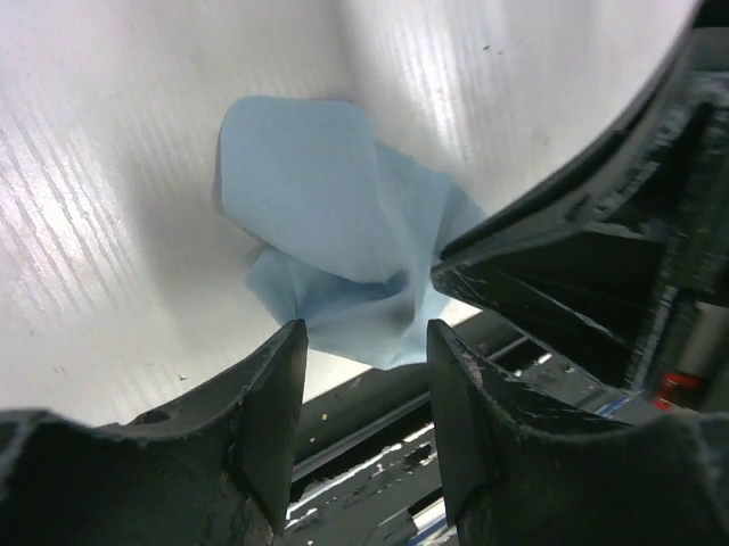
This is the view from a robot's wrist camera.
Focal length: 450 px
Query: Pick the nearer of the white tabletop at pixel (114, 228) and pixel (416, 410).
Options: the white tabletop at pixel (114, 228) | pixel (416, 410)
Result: the white tabletop at pixel (114, 228)
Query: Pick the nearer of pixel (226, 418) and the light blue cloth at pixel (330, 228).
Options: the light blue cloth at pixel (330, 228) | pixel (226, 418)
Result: pixel (226, 418)
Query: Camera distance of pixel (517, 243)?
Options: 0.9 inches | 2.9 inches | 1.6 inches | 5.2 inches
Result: 5.2 inches
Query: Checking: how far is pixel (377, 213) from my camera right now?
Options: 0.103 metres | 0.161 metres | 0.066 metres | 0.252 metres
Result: 0.161 metres
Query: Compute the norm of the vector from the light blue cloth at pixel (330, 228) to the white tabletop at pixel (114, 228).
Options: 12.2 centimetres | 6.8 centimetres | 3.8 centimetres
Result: 6.8 centimetres
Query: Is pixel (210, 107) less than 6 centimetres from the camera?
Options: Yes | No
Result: No
